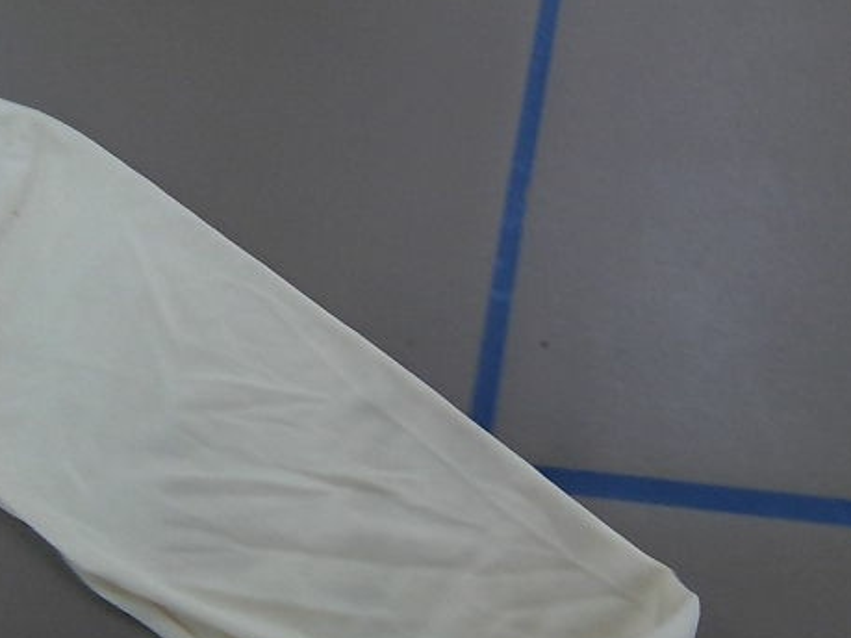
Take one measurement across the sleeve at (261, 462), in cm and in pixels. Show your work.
Physical span ≈ 13.6 cm
Endpoints: (141, 622), (357, 337)
Span in the image = √((357 − 141)² + (622 − 337)²) = 358 px
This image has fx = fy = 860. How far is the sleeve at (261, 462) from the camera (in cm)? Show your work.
Depth = focal length × physical span ÷ span in the image = 860 × 13.6 ÷ 358 = 32.7 cm
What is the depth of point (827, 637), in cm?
28.4
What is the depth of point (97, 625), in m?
0.31
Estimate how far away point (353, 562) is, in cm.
31.0
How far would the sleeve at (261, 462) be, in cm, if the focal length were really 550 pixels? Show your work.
Depth = focal length × physical span ÷ span in the image = 550 × 13.6 ÷ 358 = 20.9 cm
